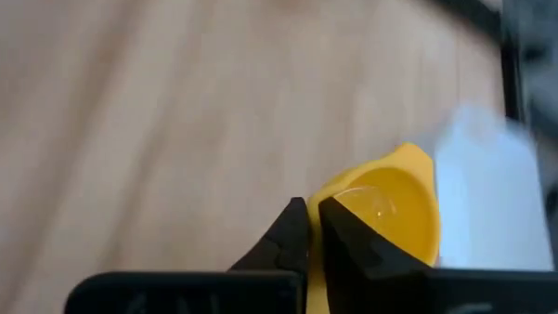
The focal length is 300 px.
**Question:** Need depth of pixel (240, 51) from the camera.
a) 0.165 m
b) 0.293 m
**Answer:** b

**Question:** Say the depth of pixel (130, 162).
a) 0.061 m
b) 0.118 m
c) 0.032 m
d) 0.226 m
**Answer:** d

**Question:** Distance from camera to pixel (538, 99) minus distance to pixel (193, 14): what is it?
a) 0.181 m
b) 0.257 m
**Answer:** b

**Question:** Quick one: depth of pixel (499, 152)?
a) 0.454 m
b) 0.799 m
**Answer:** a

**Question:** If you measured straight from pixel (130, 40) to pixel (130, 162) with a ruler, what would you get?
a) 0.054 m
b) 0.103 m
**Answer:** b

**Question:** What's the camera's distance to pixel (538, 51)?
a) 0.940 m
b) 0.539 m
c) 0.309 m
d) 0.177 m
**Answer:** b

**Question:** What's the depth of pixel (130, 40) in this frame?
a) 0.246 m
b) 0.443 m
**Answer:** a

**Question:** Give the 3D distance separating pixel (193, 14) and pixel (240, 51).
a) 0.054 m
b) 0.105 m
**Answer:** a

